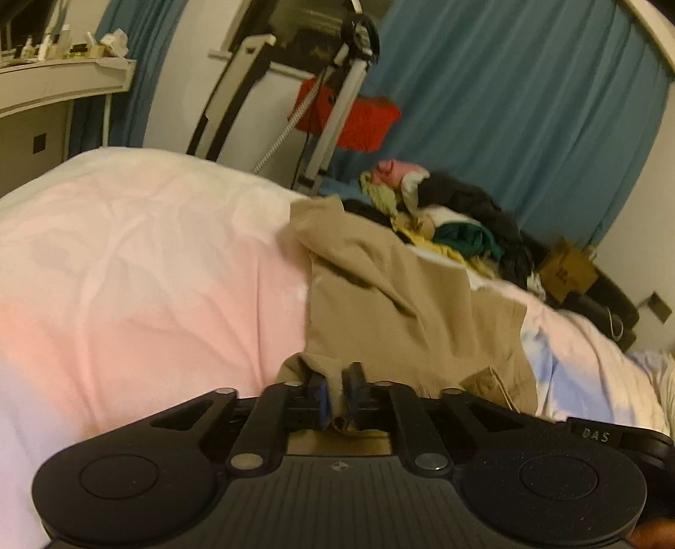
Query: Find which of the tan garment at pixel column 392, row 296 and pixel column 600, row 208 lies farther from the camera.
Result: pixel column 600, row 208
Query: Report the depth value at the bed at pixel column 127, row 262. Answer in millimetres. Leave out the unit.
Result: 191
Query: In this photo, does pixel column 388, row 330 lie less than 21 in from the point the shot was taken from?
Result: yes
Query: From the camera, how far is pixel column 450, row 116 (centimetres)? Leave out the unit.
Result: 119.3
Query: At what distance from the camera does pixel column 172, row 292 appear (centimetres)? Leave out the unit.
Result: 19.5
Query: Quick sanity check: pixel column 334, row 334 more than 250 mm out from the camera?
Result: no
